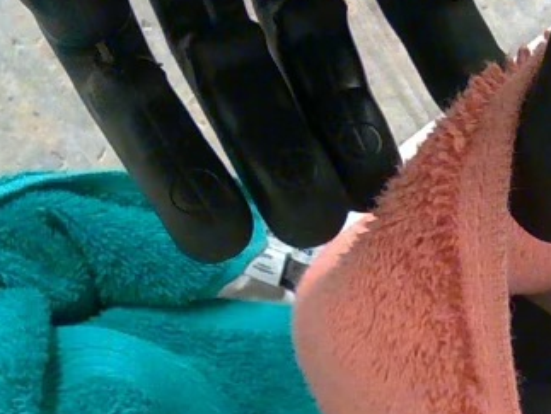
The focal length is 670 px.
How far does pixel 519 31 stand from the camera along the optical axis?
0.628m

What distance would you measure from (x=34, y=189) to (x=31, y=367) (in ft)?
0.266

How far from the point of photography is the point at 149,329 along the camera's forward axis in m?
0.247

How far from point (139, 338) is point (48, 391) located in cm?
6.1

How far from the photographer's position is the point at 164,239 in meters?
0.257

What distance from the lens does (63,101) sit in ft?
1.793

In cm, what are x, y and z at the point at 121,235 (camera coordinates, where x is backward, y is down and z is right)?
(-25.2, 1.1, -5.4)

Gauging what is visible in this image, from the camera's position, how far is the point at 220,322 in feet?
0.847

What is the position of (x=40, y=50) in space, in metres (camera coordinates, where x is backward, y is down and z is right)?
(-0.540, -0.116, -0.172)

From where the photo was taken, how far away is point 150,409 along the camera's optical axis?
0.607ft

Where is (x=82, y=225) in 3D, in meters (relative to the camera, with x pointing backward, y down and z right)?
(-0.250, 0.007, -0.067)

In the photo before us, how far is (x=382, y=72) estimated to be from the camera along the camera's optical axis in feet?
2.025

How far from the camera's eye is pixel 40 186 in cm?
25.0

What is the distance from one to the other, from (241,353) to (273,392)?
2.1 cm

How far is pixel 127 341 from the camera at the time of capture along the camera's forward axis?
21.9cm

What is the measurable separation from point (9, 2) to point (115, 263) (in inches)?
13.91
